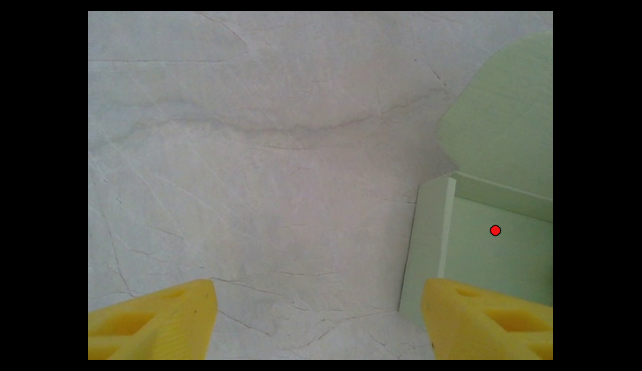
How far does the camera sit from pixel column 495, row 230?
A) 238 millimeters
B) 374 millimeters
A) 238 millimeters
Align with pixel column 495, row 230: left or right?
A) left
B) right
B) right
